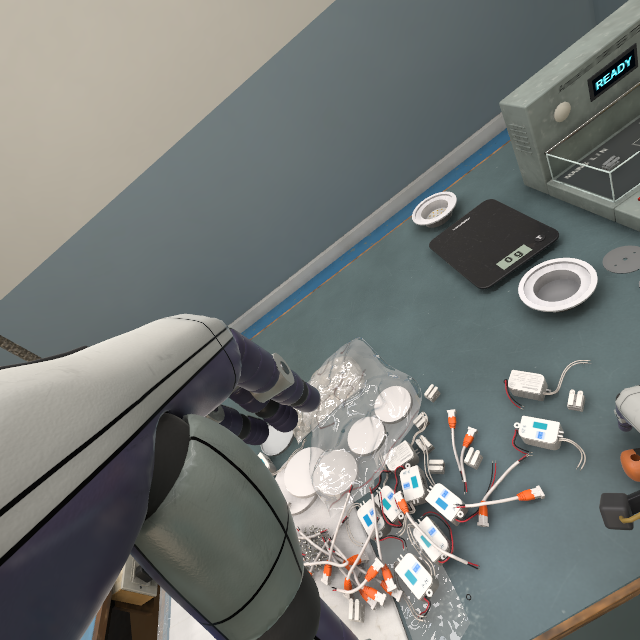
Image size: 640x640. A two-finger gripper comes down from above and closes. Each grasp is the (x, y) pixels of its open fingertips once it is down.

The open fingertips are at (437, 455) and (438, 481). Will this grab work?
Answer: Yes

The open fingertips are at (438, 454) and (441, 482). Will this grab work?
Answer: Yes

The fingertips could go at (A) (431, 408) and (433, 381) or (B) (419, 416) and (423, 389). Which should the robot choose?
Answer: A

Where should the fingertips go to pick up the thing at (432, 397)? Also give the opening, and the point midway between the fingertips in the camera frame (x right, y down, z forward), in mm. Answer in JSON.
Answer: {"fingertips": [[424, 404], [440, 384]], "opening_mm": 44, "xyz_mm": [191, 126, 666]}

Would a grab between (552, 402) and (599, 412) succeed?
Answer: Yes

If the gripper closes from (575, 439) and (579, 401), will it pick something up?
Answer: No

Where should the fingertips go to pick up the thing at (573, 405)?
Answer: [[554, 396], [601, 408]]

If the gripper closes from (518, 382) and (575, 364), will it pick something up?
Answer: No

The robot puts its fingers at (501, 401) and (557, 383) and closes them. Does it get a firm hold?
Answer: Yes

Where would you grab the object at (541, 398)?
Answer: [[526, 405], [528, 369]]

